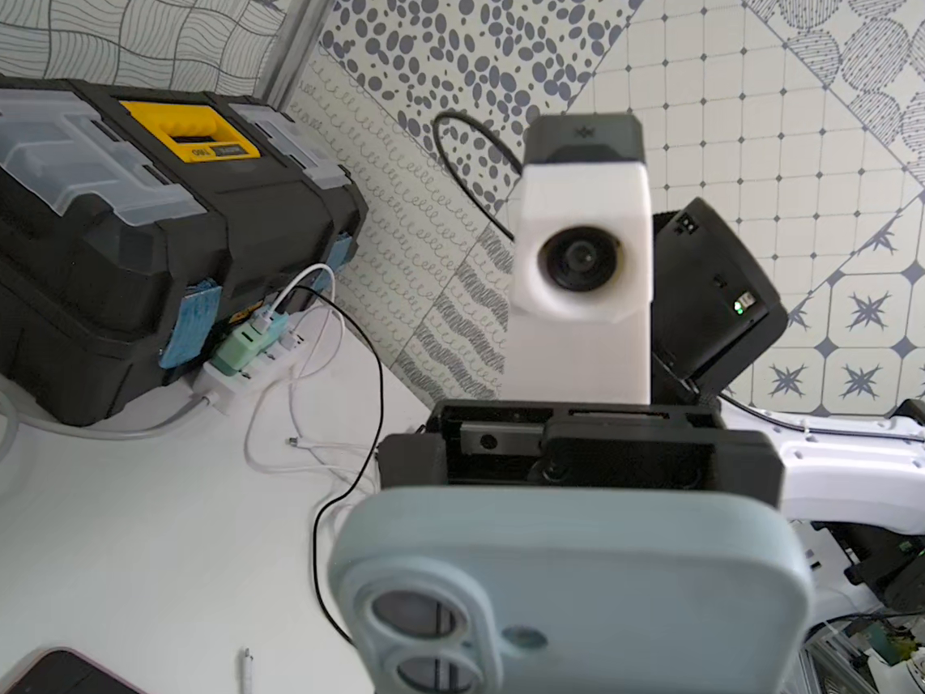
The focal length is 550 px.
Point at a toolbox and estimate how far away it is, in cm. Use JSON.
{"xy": [96, 221], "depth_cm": 37.7}
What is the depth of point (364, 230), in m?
0.81
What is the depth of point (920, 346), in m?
0.65
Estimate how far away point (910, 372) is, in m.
0.66
